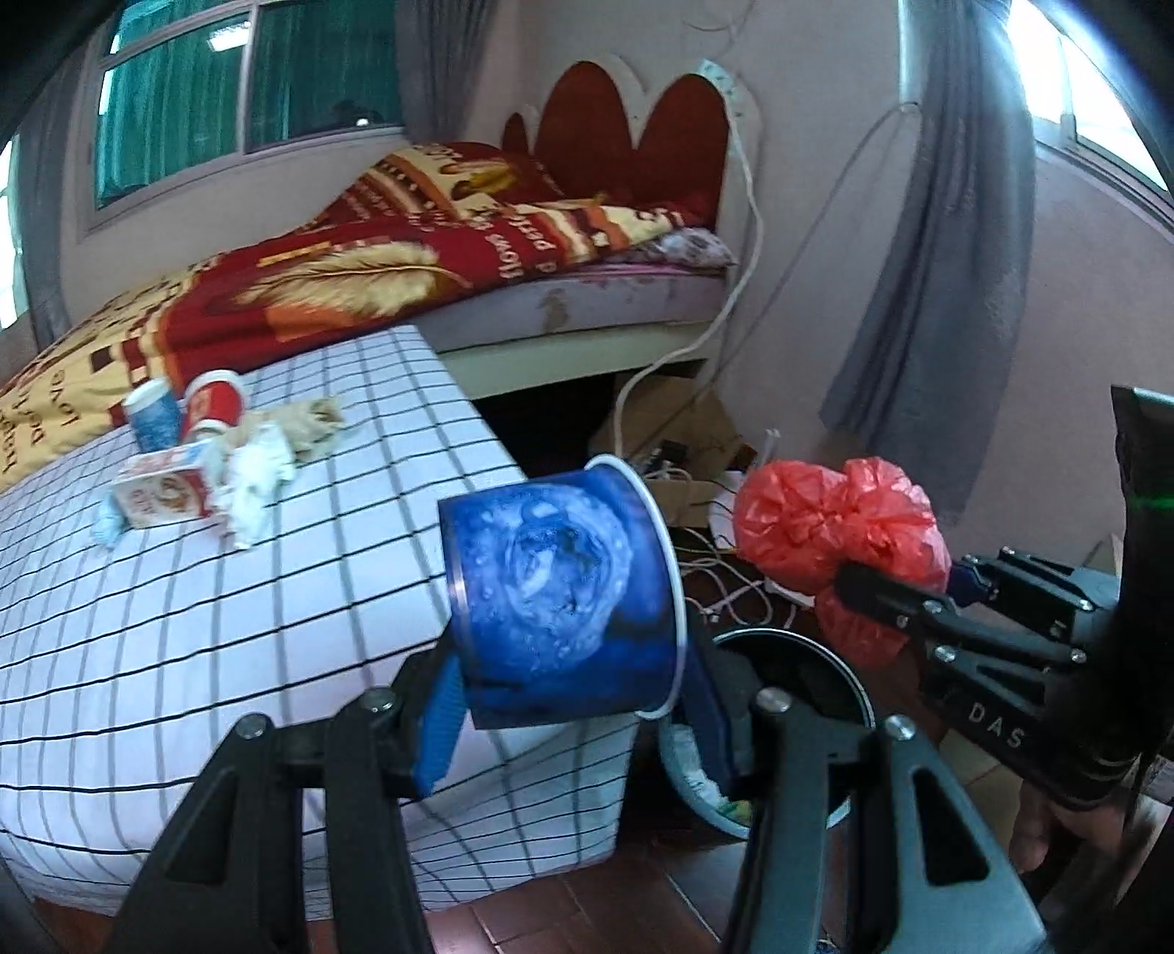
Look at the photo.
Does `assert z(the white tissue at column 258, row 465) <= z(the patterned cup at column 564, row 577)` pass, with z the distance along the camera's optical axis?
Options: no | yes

no

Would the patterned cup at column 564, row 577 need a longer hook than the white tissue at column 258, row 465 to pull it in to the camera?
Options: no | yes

no

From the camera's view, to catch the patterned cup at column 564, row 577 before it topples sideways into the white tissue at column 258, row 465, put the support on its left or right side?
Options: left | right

left

